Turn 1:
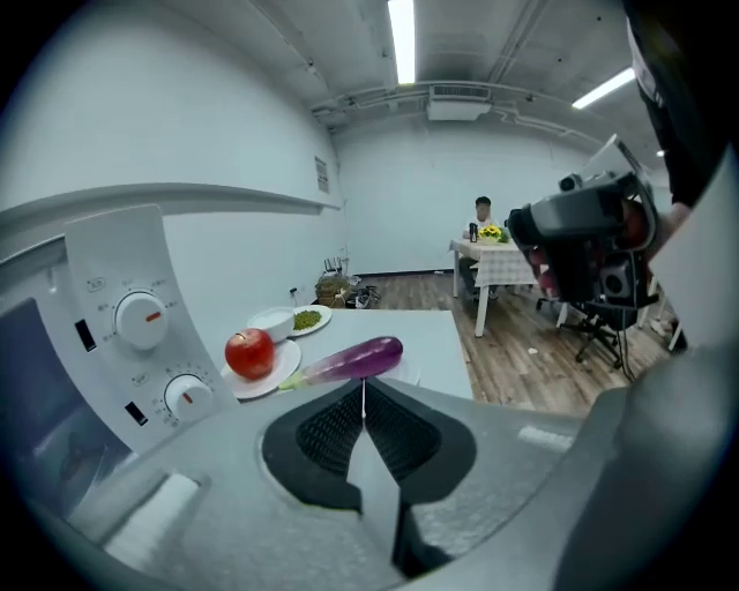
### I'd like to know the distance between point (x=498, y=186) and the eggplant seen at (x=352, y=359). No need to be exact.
approx. 3.98 m

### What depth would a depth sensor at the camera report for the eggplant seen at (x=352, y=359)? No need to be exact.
approx. 0.23 m

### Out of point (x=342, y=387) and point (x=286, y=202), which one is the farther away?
point (x=286, y=202)

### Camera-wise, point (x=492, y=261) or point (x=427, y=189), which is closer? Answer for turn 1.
point (x=492, y=261)

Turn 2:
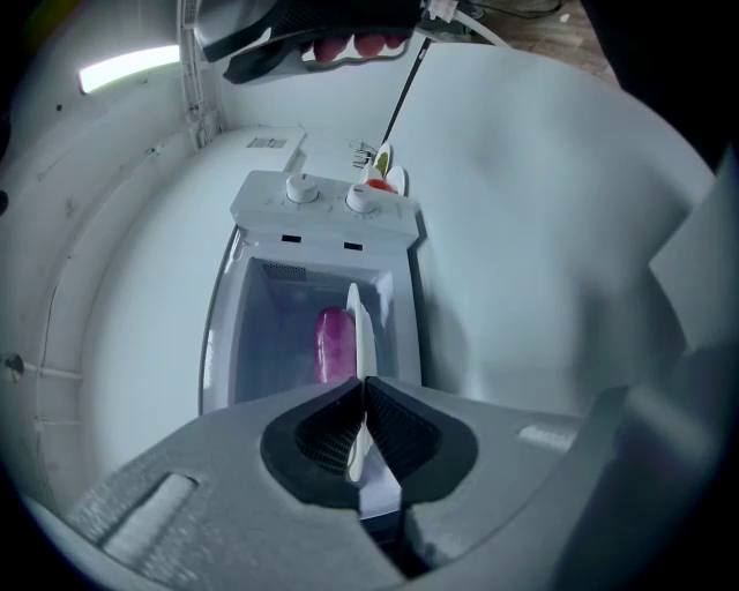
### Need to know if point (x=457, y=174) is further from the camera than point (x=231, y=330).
yes

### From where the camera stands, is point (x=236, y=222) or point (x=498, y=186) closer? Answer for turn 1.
point (x=236, y=222)

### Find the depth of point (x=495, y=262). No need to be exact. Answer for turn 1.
approx. 1.11 m

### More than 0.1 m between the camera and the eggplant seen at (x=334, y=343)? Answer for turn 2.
yes

